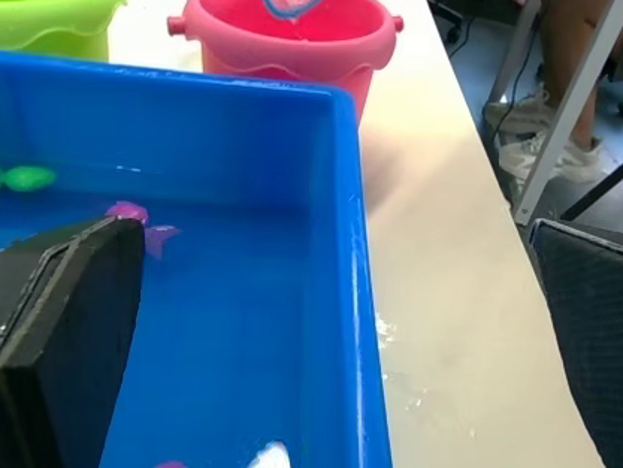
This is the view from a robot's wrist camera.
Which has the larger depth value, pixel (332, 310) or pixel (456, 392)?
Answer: The farther one is pixel (456, 392).
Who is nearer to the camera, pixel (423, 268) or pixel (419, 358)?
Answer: Pixel (419, 358) is in front.
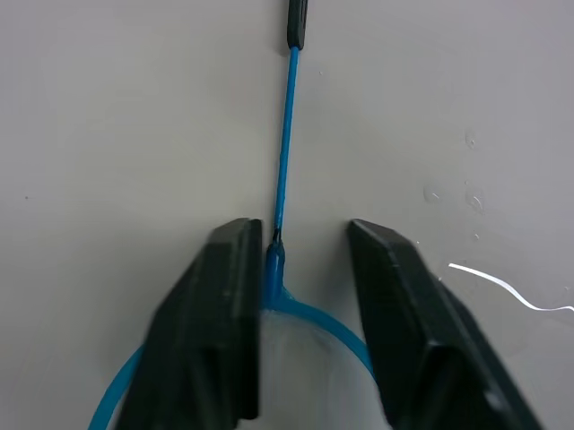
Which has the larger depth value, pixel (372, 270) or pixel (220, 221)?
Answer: The farther one is pixel (220, 221).
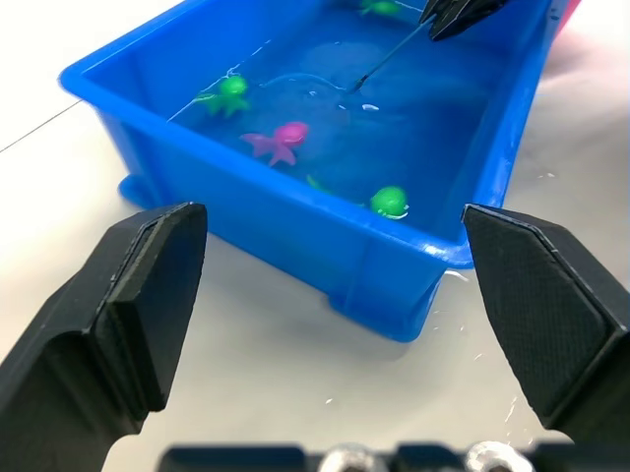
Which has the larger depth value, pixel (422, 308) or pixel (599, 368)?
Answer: The farther one is pixel (422, 308).
